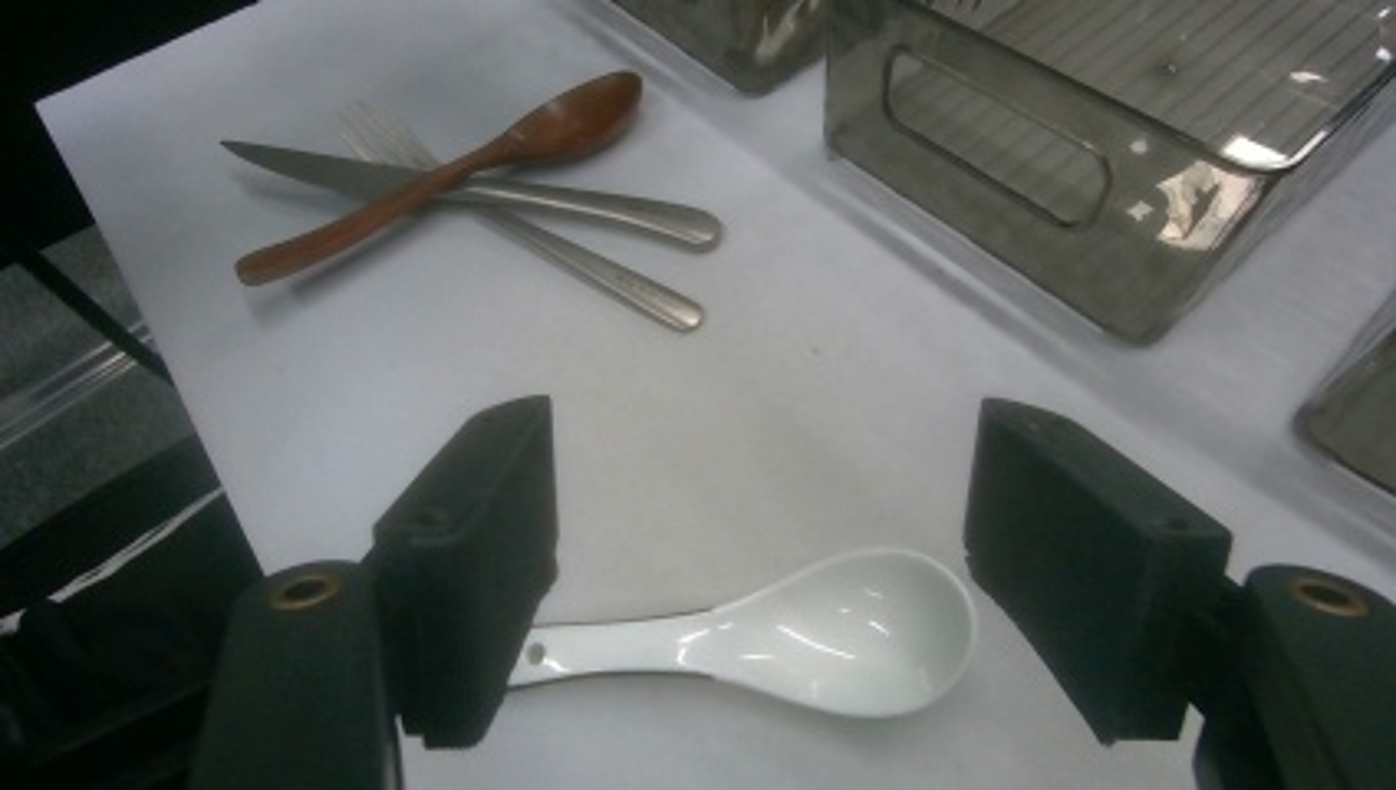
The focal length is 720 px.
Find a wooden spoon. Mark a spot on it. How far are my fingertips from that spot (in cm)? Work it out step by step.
Where the fingertips would meet: at (754, 437), depth ~ 11.2 cm
Wooden spoon: at (584, 120), depth ~ 30.5 cm
Ahead = object depth - fingertip depth = 30.5 - 11.2 = 19.3 cm
Right of the fingertips ~ -5.7 cm
Down from the fingertips ~ -12.4 cm
Straight-line distance = sqrt(ahead**2 + right**2 + down**2) = sqrt(19.3**2 + (-5.7)**2 + (-12.4)**2) = 23.6 cm
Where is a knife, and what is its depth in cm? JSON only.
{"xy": [679, 222], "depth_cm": 28.2}
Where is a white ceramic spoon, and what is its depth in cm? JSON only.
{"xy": [851, 640], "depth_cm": 19.1}
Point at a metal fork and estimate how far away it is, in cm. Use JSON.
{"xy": [380, 139], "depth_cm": 33.2}
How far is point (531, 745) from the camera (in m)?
0.195
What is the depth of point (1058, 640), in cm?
8.1
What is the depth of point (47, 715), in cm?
25.0
